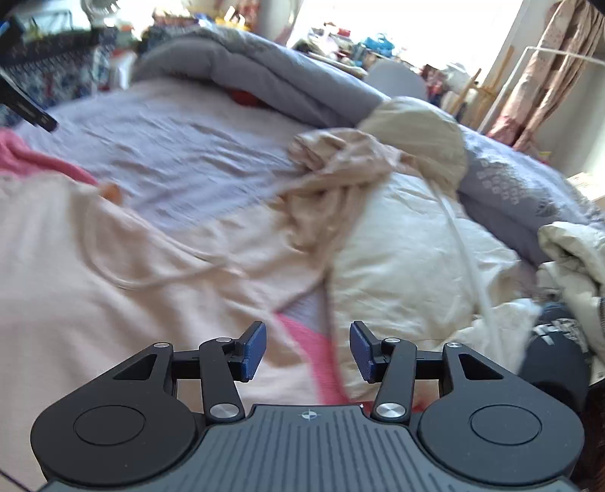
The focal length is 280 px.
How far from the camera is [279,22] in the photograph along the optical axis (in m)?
1.485

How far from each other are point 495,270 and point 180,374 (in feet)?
1.385

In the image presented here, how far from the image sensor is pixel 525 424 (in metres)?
0.042

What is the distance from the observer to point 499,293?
33.6 cm

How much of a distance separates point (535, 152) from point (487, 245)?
1595mm

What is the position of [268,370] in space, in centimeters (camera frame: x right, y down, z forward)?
(-3.2, 8.3, 20.5)

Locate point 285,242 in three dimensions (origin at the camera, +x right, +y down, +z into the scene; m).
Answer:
(-0.027, -0.023, 0.316)

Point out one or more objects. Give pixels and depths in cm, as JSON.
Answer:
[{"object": "peach shirt", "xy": [76, 273], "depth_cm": 18.5}]

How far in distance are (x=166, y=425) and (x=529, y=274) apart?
0.778 m

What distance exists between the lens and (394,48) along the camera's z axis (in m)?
1.858

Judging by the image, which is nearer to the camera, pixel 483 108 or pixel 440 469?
pixel 440 469

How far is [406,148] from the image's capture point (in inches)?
20.61

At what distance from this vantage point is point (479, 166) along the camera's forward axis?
1.863 ft

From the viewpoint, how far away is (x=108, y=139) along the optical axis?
34.2cm

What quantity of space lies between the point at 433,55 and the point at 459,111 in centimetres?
82.2

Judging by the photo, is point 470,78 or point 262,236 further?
point 470,78

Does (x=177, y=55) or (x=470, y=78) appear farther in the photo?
(x=470, y=78)

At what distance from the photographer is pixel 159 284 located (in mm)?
216
